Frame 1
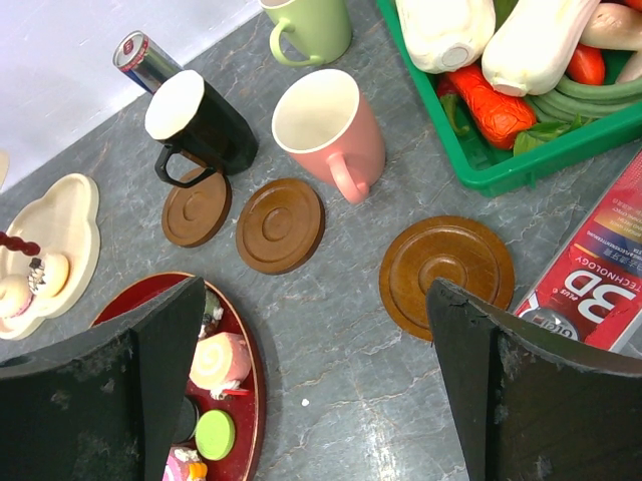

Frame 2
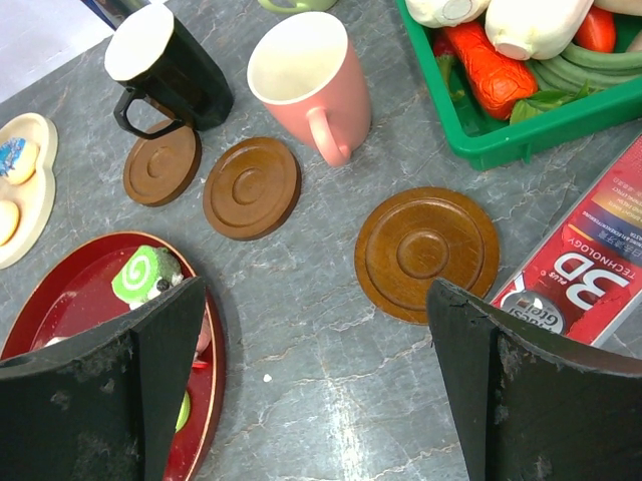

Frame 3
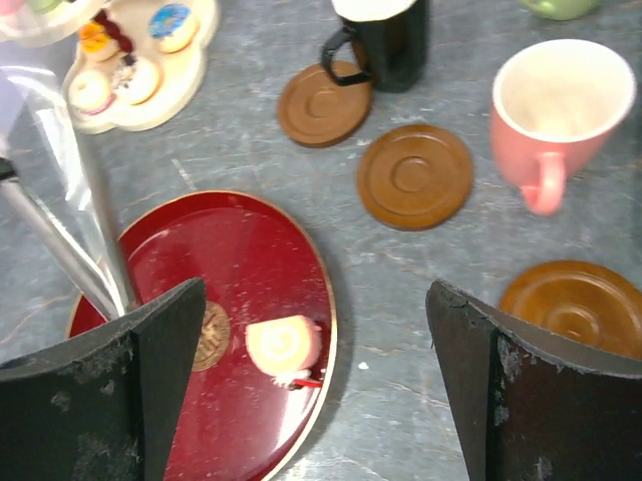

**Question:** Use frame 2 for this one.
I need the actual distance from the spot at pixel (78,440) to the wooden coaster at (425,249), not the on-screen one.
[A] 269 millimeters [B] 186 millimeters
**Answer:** [A]

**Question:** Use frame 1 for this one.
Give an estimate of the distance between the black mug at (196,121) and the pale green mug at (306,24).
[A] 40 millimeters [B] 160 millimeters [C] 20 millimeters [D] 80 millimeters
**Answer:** [B]

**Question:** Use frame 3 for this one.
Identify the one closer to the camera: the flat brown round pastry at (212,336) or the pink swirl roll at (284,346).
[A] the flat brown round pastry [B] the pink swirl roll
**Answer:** [B]

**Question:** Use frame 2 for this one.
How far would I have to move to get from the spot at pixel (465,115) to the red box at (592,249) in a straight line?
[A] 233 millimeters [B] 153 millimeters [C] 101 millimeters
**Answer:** [B]

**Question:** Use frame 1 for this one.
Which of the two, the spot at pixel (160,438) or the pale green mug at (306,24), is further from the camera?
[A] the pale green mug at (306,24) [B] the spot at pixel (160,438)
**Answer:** [A]

